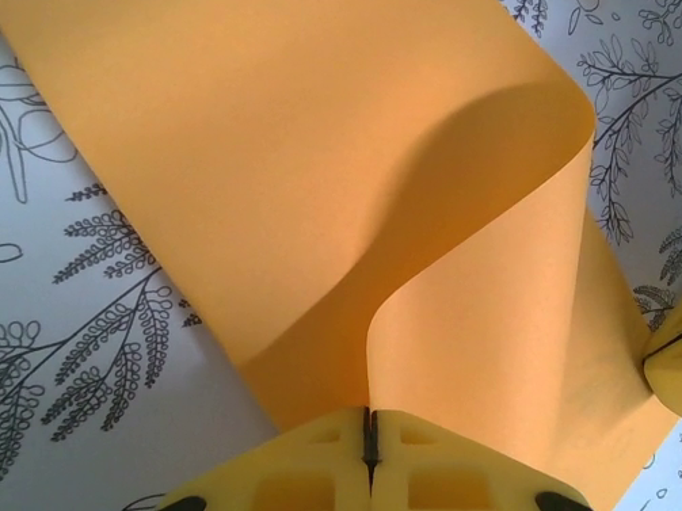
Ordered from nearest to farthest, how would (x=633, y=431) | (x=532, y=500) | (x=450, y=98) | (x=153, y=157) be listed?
(x=532, y=500)
(x=153, y=157)
(x=450, y=98)
(x=633, y=431)

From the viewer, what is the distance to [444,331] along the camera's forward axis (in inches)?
4.26

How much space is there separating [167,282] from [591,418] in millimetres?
109

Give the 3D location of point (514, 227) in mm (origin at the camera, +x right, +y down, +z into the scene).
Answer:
(37, -6, 111)

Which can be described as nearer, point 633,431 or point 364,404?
point 364,404

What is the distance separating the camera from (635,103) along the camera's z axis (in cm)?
14.8

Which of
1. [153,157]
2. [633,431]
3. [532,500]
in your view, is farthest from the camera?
[633,431]

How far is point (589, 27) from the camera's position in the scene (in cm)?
14.2

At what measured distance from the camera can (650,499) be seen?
0.143 meters

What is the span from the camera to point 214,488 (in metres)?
0.067

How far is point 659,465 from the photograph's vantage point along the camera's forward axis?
145mm

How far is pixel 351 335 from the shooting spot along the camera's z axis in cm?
10.6

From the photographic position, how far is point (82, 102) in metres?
0.089

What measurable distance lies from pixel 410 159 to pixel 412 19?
0.032 m

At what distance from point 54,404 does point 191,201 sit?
0.040 m

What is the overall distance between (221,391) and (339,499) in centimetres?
4.1

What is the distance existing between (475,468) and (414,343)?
38mm

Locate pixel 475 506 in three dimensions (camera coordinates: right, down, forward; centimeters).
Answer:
(1.8, 3.4, 7.2)

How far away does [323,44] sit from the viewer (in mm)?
107

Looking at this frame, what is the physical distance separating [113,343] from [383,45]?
8.0cm

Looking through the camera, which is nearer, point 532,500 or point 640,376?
point 532,500

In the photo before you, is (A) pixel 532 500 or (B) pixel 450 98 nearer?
(A) pixel 532 500

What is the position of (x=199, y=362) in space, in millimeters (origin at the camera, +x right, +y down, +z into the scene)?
(-25, 19, 97)
